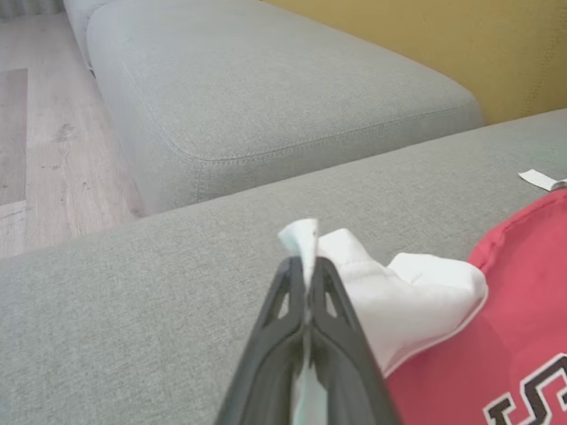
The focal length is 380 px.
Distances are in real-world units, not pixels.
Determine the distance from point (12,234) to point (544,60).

112.8 cm

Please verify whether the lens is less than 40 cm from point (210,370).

yes

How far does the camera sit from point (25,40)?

229.3 cm

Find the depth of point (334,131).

53.3 cm

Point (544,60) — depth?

61.1 cm

